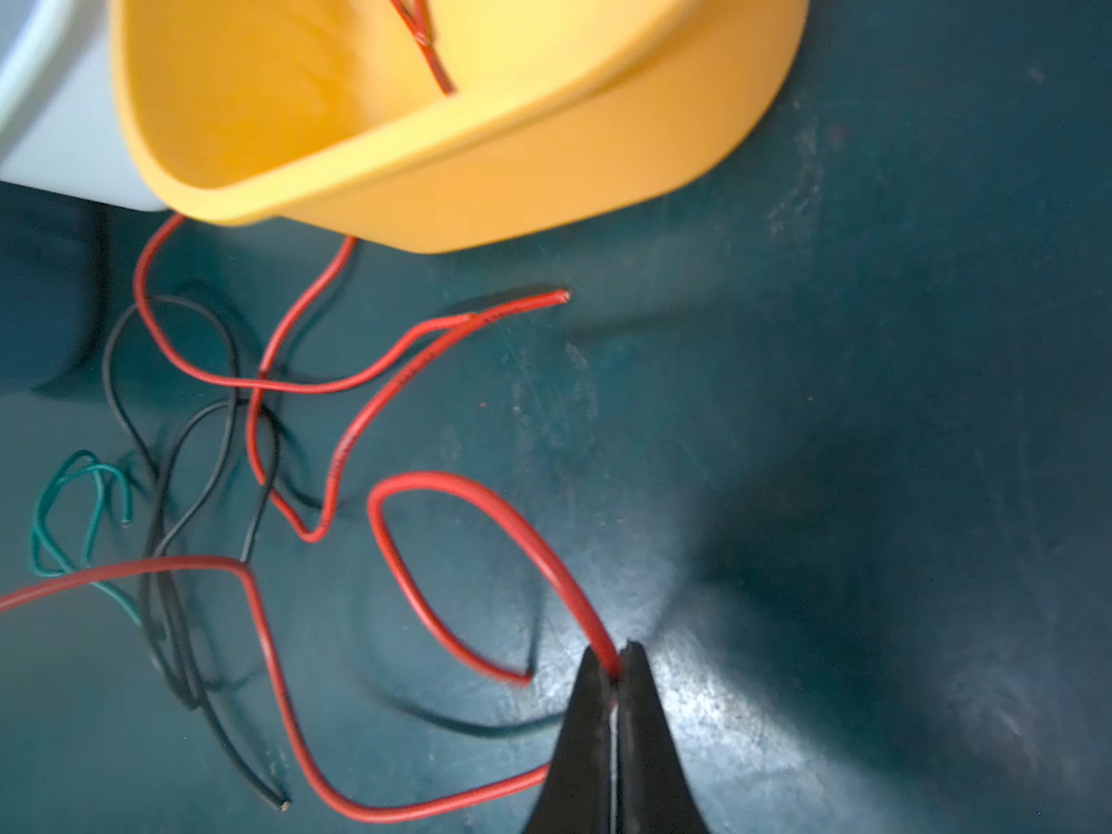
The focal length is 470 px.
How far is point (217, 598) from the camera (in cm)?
19.9
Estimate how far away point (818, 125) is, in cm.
11.2
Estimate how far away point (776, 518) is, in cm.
11.3
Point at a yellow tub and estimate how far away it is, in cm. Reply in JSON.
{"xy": [502, 181], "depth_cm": 9.7}
